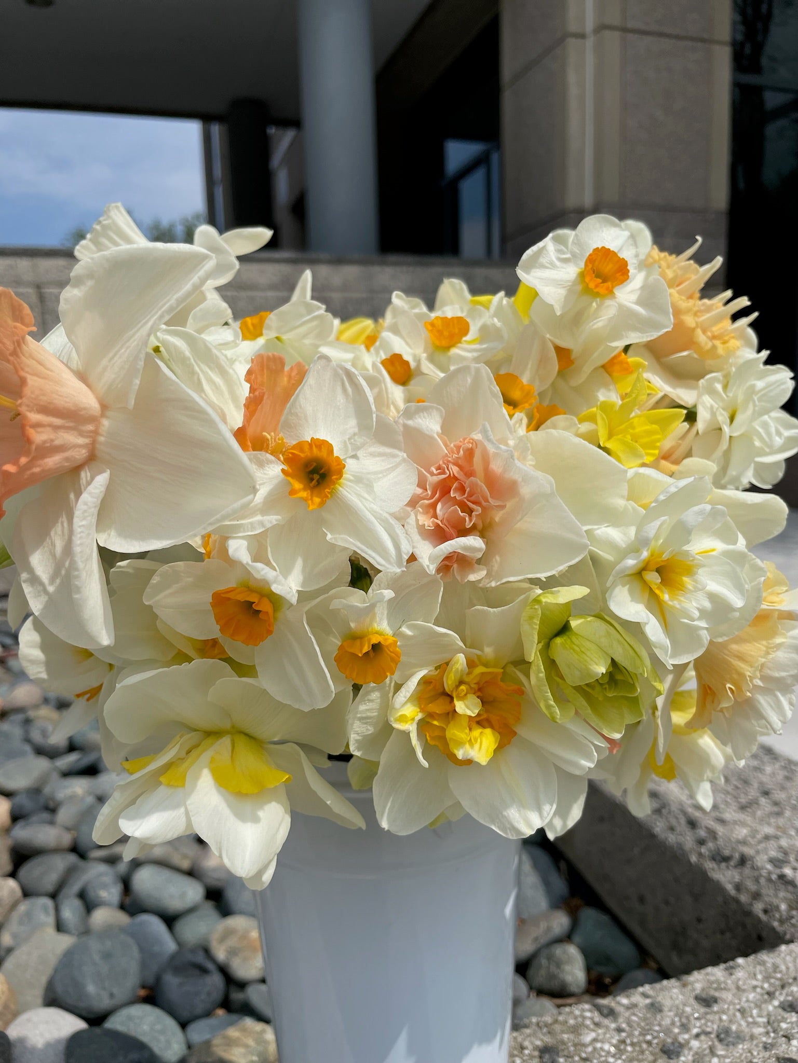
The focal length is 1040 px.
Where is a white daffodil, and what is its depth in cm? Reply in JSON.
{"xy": [218, 767], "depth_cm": 36.8}
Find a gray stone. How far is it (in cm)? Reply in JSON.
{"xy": [97, 975], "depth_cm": 82.6}
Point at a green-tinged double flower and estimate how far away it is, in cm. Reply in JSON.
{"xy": [585, 664], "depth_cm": 35.0}
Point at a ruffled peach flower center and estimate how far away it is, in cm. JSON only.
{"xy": [462, 502], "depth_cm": 36.0}
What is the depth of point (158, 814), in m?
0.343
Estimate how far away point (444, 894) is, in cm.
46.0
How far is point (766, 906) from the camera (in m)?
0.688
